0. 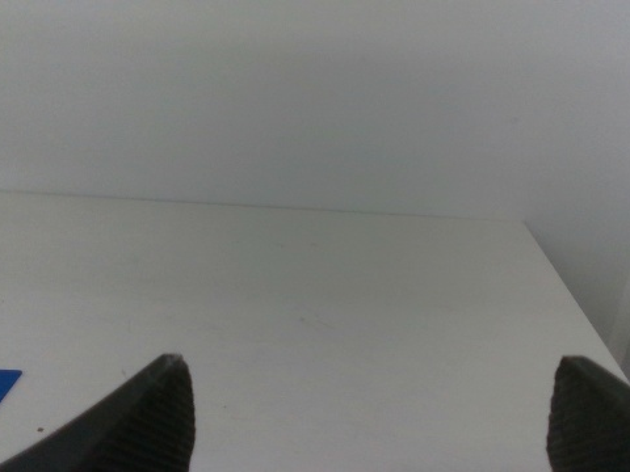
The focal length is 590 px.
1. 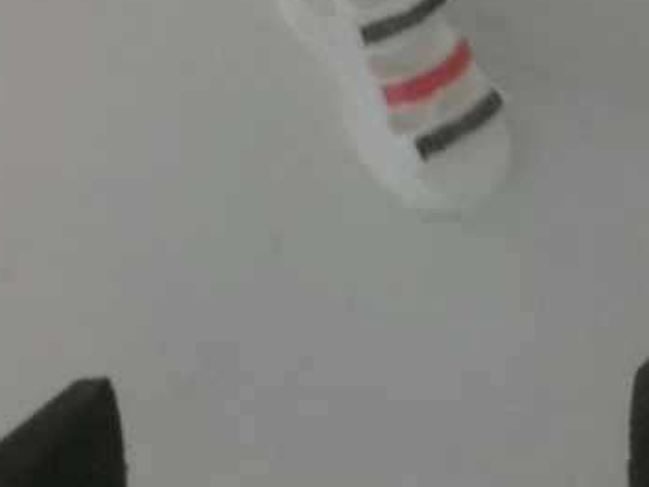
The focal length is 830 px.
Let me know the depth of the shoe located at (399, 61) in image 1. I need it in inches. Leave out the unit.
12.0
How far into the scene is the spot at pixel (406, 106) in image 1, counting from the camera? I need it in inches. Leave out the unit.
12.1
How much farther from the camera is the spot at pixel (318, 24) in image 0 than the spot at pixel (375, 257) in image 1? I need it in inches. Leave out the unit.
10.4
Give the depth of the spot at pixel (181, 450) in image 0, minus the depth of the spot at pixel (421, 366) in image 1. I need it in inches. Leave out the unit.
-8.3
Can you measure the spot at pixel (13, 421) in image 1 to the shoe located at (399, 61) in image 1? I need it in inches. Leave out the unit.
7.4
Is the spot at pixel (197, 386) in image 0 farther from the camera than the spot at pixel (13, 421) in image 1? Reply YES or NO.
YES
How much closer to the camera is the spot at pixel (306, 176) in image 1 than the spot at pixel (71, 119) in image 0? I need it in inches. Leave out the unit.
12.4
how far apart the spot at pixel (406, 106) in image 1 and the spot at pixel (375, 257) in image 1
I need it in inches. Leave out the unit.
2.4
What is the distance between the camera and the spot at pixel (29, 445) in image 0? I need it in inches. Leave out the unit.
13.3
